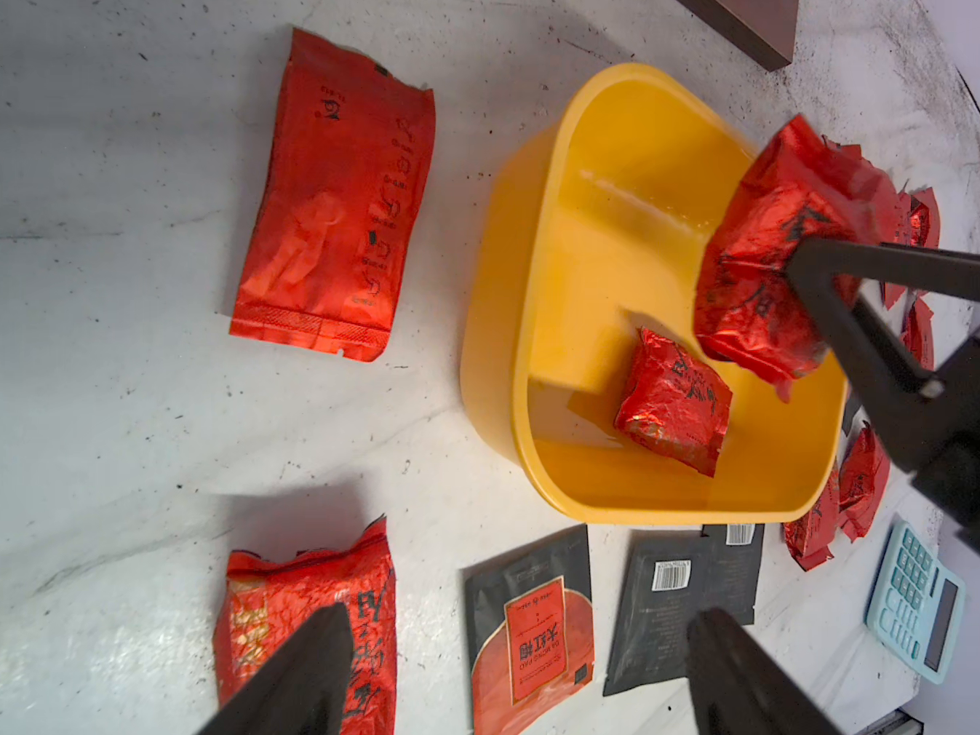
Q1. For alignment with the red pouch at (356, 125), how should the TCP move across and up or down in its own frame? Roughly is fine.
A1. 2 inches left, 3 inches up.

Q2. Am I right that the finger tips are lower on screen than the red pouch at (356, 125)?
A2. Yep.

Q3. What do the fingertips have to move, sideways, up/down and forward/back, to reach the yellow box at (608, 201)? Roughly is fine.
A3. 2 inches right, 2 inches up, 8 inches forward.

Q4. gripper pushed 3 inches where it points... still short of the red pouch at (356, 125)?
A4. Yep.

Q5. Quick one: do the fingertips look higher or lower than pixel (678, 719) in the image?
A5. Higher.

